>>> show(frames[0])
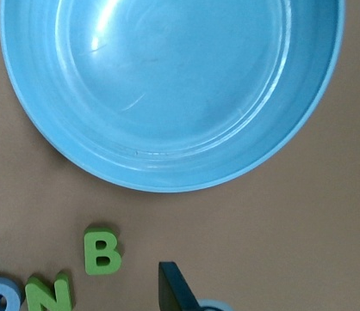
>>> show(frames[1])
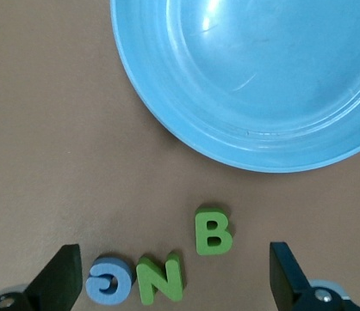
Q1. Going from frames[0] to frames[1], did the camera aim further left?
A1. yes

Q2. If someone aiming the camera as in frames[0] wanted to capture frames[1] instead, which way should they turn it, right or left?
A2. left

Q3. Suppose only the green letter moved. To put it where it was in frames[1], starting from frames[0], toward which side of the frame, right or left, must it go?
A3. right

